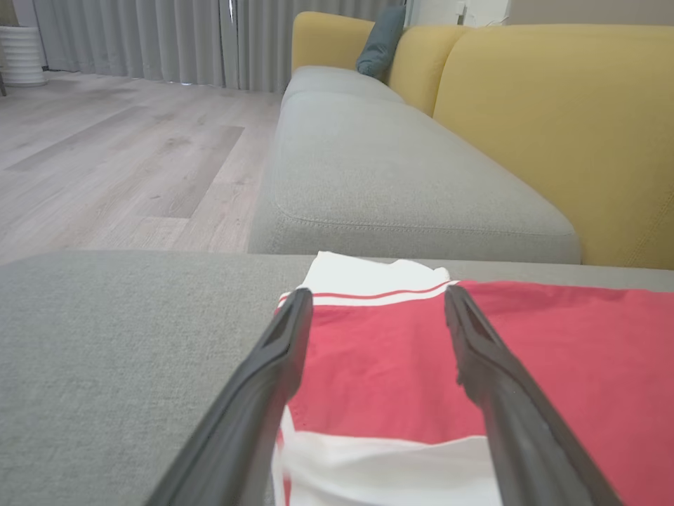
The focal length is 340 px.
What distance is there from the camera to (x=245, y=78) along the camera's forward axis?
133.58 inches

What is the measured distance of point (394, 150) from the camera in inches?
27.58

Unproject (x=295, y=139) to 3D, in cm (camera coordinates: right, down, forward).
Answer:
(-8.8, -24.8, 77.6)

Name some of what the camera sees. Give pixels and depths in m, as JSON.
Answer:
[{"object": "yellow backrest", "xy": [630, 126], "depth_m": 0.522}]

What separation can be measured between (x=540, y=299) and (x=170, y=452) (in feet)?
0.93

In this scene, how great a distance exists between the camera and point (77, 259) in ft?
1.07

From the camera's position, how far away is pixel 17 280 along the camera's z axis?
29.2 centimetres

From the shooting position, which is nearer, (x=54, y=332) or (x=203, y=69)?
(x=54, y=332)

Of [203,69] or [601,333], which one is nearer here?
[601,333]

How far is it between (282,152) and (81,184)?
38.73 inches

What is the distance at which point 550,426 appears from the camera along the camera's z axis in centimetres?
5.6

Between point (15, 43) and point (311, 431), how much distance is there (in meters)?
3.40

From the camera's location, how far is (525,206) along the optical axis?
0.57 metres

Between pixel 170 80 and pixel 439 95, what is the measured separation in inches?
115.14

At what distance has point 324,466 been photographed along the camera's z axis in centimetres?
15.8

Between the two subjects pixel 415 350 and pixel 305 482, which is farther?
pixel 415 350

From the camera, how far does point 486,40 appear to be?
107.0 centimetres

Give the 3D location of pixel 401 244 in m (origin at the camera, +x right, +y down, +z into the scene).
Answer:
(0.095, -0.013, 0.502)
